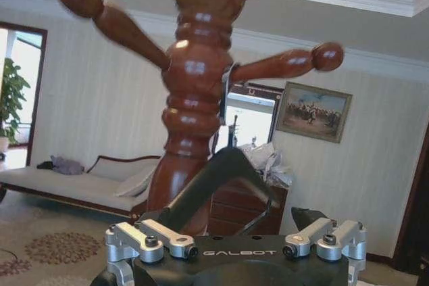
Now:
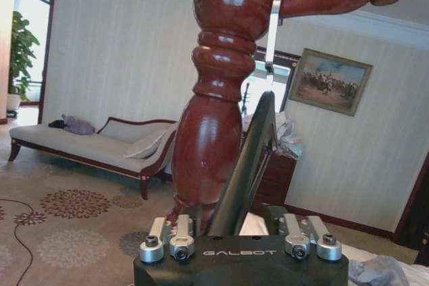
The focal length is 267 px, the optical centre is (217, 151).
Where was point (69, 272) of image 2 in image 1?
out of view
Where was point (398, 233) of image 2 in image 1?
[396, 258]
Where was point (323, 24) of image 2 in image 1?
hidden
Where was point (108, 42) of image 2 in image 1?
[97, 84]
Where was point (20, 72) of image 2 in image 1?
[10, 114]
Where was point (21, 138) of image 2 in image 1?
[8, 182]
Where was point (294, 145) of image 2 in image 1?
[284, 174]
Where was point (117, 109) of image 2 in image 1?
[106, 147]
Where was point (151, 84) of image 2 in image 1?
[140, 121]
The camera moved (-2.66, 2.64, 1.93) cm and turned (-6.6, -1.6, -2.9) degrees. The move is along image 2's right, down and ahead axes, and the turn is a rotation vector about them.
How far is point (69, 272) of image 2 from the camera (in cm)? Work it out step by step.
In image 1: out of view, so can't triangulate
Depth ≈ 162.6 cm
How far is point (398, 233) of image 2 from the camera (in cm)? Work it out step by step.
In image 1: (396, 258)
Lens distortion: small
Without the rotation = (396, 258) rotated by (6.6, 1.6, 2.9) degrees = (395, 234)
Disparity in x = 395 − 398 = -3 px, too small to triangulate
Depth ≈ 325.8 cm
